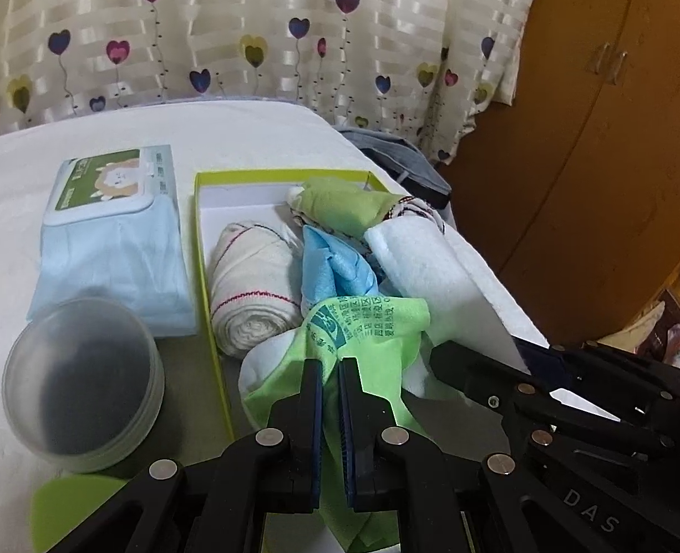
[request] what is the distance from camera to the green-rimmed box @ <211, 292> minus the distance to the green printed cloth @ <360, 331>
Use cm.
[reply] 2.5 centimeters
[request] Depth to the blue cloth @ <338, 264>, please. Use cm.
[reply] 14.2 centimeters
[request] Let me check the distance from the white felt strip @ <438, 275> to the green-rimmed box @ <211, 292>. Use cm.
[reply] 10.8 centimeters
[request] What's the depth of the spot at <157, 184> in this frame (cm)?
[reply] 16.4 centimeters
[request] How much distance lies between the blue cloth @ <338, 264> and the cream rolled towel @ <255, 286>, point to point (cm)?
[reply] 4.1 centimeters
